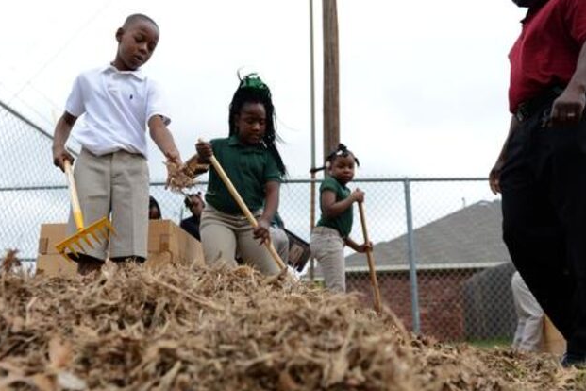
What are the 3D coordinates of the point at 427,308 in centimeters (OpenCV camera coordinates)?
(317, 266, 1539)

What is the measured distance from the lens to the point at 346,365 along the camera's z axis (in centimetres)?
139

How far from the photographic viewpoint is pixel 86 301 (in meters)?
1.93

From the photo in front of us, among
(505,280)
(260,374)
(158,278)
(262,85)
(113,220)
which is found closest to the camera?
(260,374)

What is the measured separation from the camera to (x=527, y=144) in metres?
3.18

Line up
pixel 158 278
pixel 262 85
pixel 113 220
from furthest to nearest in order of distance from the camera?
pixel 262 85 > pixel 113 220 > pixel 158 278

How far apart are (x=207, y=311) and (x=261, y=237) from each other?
2066 mm

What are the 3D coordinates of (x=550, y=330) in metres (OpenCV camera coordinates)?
(2.34, 1.23, 6.00)

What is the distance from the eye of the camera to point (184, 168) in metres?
3.83

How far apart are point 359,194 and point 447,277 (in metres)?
10.8

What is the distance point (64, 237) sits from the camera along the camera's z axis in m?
4.51

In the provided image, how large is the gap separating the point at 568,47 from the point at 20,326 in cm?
276

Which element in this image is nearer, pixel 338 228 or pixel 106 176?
pixel 106 176

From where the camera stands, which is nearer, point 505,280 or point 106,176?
point 106,176

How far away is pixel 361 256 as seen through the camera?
64.5ft

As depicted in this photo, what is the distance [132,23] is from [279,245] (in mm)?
1895

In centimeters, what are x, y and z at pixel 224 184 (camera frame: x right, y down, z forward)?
(-46, -7, 428)

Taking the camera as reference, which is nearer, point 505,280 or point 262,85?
point 262,85

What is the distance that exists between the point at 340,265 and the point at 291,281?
2.91 m

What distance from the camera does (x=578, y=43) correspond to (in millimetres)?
3116

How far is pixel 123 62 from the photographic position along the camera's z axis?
405 centimetres

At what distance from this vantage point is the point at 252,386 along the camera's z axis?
1.38m

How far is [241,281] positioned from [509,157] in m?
1.63
